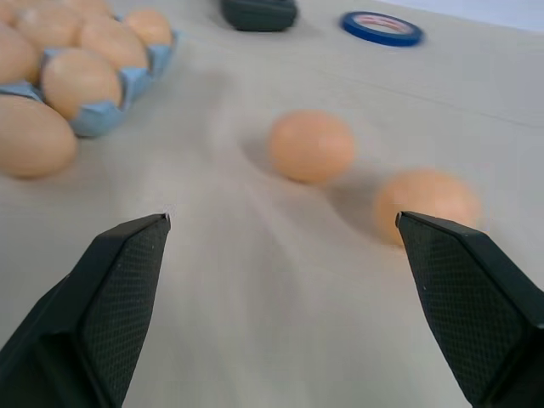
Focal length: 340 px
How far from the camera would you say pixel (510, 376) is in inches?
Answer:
2.4 inches, roughly.
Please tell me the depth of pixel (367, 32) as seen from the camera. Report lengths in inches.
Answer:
Pixel (367, 32) sits about 17.5 inches away.
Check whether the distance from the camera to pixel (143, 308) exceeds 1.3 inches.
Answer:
yes
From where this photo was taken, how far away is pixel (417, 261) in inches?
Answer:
That's 3.6 inches.
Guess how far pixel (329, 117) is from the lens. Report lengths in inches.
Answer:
Its depth is about 7.7 inches.
